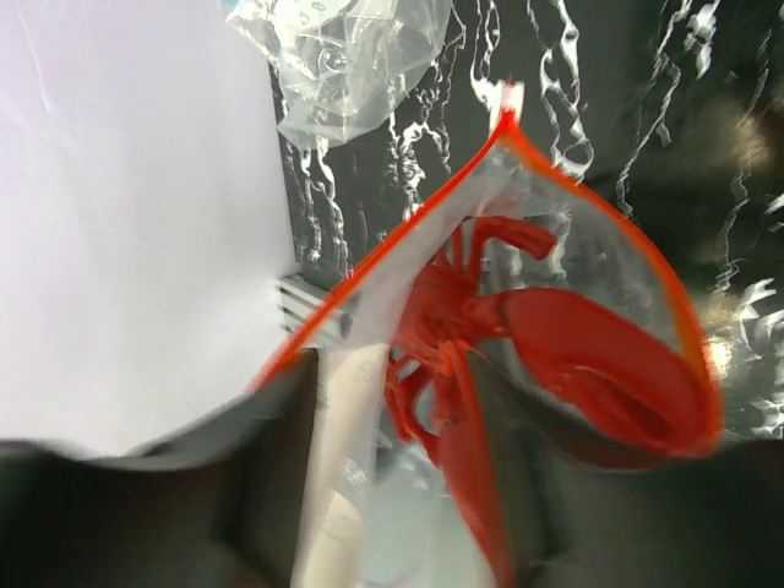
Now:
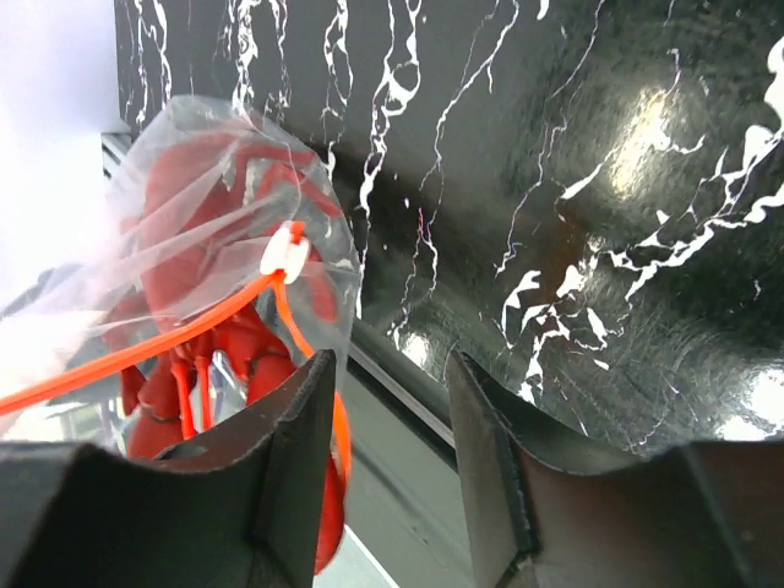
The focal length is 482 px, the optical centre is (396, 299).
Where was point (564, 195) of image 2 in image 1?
[776, 204]
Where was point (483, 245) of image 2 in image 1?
[698, 272]
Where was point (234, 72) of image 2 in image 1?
[403, 195]
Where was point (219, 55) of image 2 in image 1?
[387, 187]
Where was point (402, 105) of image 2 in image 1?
[580, 176]
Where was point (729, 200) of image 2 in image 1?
out of view
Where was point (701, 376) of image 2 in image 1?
out of view
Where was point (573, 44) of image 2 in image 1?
[747, 80]
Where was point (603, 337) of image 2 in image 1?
out of view
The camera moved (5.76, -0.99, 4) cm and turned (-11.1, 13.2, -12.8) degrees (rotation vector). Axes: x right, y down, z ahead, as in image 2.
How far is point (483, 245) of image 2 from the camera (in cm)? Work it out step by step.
Same point in image 1: (698, 272)
Lens distortion: small
With the camera's turn undone = (698, 272) rotated by (11.1, -13.2, 12.8) degrees = (573, 235)
Parallax in x = 573 - 483 = 90 px
Pixels from centre = 573 - 396 = 177 px
Depth = (focal length × move right - pixels from centre × move ahead) / parallax = (482 × 5.76 - 177 × 4) / 90 = (2776.32 - 708) / 90 = 2068.32 / 90 = 23.0 cm
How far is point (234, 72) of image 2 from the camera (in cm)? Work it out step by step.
Same point in image 1: (403, 195)
Lens distortion: small
With the camera's turn undone = (403, 195) rotated by (11.1, -13.2, 12.8) degrees = (324, 81)
Parallax in x = 324 - 234 = 90 px
Pixels from centre = 324 - 396 = -72 px
Depth = (focal length × move right - pixels from centre × move ahead) / parallax = (482 × 5.76 - (-72) × 4) / 90 = (2776.32 - (-288)) / 90 = 3064.32 / 90 = 34.0 cm
